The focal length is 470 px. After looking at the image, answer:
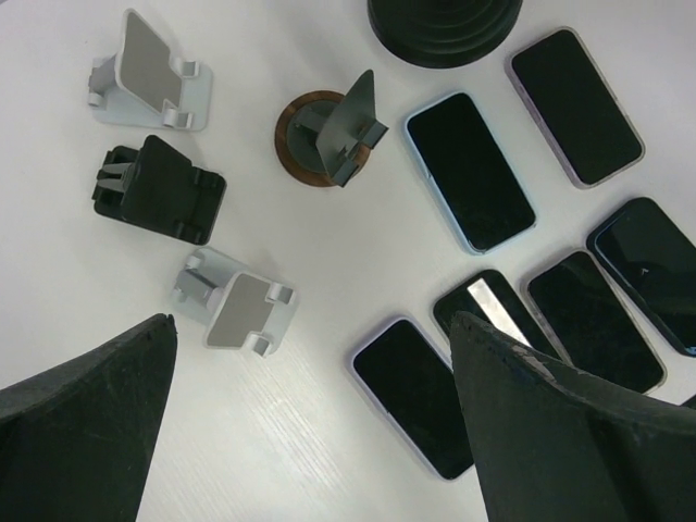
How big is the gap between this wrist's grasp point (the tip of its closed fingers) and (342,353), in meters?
0.303

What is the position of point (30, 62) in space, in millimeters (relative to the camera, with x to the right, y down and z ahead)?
(-312, -196, 439)

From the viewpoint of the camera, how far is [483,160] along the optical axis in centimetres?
45.2

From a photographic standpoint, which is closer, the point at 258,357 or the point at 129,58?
the point at 129,58

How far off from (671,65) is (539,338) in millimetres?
300

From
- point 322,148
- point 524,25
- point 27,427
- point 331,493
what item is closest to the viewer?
point 27,427

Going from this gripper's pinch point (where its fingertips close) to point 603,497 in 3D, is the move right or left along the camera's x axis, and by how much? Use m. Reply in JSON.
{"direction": "right", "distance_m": 0.050}

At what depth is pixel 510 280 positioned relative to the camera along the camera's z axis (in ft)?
1.501

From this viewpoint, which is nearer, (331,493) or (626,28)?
(331,493)

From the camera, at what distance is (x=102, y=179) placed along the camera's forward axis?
0.400m

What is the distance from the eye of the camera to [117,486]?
3.93 inches

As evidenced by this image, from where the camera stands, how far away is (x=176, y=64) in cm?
43.0

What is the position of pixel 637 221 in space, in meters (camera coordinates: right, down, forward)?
(0.273, -0.038, 0.460)

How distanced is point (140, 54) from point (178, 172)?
97 millimetres

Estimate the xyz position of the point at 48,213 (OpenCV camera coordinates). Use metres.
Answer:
(-0.289, -0.046, 0.433)

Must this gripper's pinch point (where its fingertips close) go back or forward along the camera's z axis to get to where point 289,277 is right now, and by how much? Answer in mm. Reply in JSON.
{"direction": "forward", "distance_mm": 296}

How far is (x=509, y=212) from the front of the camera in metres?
0.452

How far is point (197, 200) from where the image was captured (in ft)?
1.408

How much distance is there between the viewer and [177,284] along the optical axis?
1.355 feet

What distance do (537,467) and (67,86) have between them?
0.512 metres

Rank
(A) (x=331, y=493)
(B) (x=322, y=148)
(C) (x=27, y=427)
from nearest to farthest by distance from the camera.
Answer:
(C) (x=27, y=427) < (B) (x=322, y=148) < (A) (x=331, y=493)

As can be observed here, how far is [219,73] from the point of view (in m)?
0.451

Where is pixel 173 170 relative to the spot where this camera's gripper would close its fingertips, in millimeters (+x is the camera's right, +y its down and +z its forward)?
(-133, -94, 230)

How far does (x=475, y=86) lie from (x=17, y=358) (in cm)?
51.2

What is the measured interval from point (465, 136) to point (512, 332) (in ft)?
0.619

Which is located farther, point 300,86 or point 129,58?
point 300,86

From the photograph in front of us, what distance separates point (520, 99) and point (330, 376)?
325 mm
